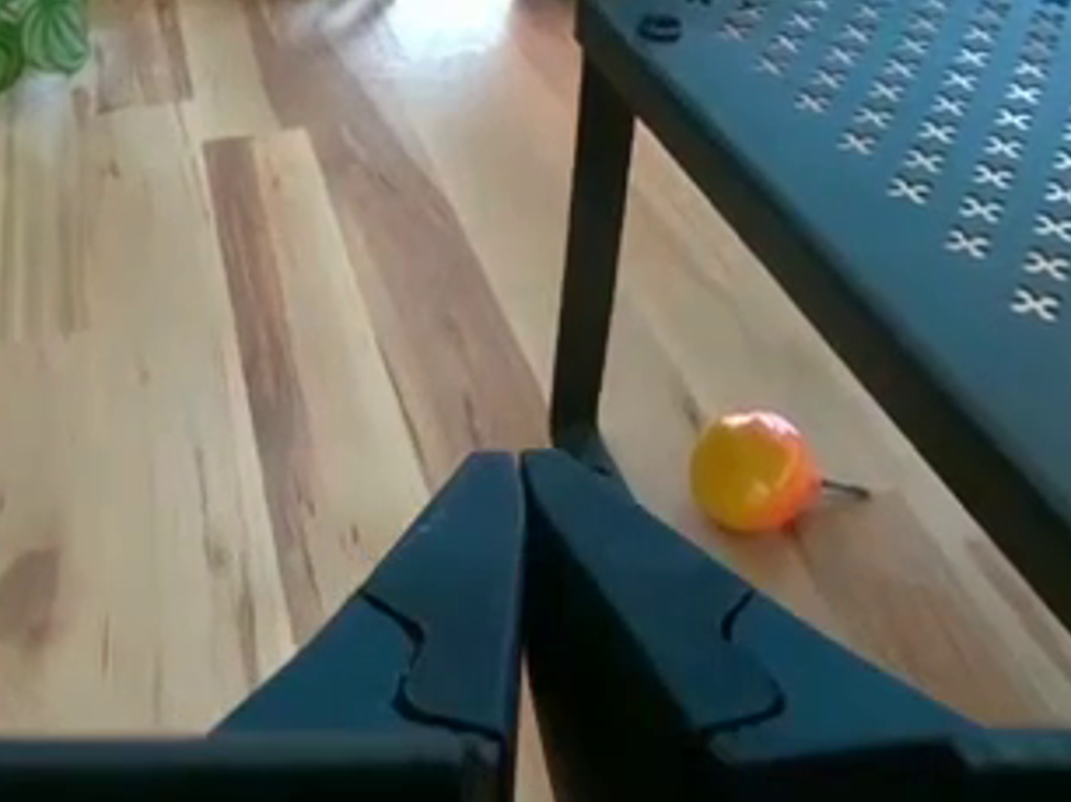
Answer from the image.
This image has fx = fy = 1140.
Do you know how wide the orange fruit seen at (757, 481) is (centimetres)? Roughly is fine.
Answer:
3 cm.
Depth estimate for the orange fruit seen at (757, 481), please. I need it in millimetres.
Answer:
292 mm.
